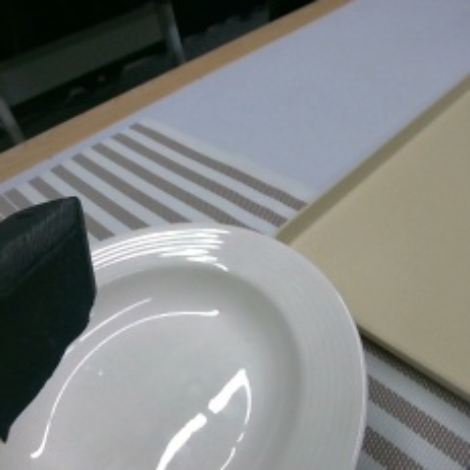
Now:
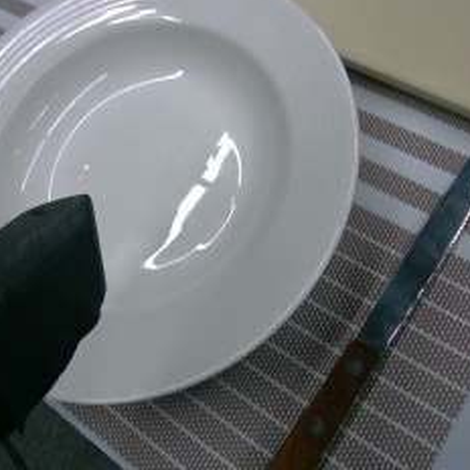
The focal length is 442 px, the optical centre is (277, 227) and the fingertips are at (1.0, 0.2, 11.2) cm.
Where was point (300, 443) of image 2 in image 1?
out of view
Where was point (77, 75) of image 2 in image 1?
[126, 294]
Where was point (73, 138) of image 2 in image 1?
[101, 348]
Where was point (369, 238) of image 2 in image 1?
out of view
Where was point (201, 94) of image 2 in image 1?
[228, 334]
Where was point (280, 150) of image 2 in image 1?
[290, 401]
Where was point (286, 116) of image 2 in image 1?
[301, 370]
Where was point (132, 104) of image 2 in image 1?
[164, 329]
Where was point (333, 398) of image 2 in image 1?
out of view
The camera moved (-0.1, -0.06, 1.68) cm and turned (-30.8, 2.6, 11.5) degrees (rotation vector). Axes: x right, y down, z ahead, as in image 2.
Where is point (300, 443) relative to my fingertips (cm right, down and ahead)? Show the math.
In image 1: out of view, so can't triangulate
Depth: about 17.7 cm
Right of the camera = (x - centre x) * depth / focal length = (300 - 277) * 17.7 / 442 = 0.9 cm
Down from the camera = (y - centre y) * depth / focal length = (443 - 227) * 17.7 / 442 = 8.6 cm
From the fingertips = (right, down, depth) - fingertips = (0.9, 8.6, 17.7) - (1.0, 0.2, 11.2) = (-0.1, 8.4, 6.5) cm
Between the fingers? no
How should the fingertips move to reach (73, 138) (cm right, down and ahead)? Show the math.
In image 1: (101, 348)
Lens distortion: small
Without the rotation = (101, 348) rotated by (30.8, -2.6, -11.5) degrees = (85, 142)
Parallax in x = 85 - 73 = 12 px
Pixels from centre = 85 - 277 = -192 px
Depth = (focal length * move right - pixels from centre * move ahead) / parallax = (442 * (-0.1) - (-192) * 1.68) / 12 = (-44.2 - (-322.56)) / 12 = 278.36 / 12 = 23.2 cm
Right of the camera = (x - centre x) * depth / focal length = (73 - 277) * 23.2 / 442 = -10.7 cm
Down from the camera = (y - centre y) * depth / focal length = (138 - 227) * 23.2 / 442 = -4.7 cm
From the fingertips = (right, down, depth) - fingertips = (-10.7, -4.7, 23.2) - (1.0, 0.2, 11.2) = (-11.7, -4.9, 12.0) cm
Between the fingers? no
